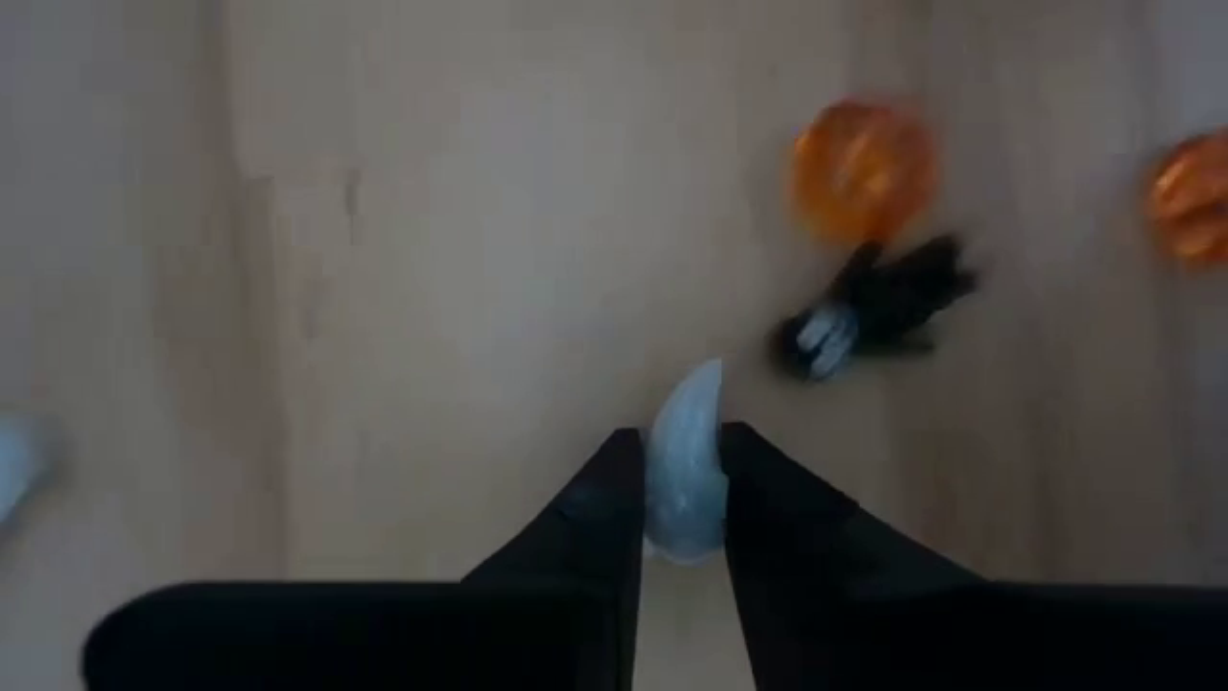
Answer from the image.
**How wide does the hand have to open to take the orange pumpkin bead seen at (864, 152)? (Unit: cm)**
2 cm.

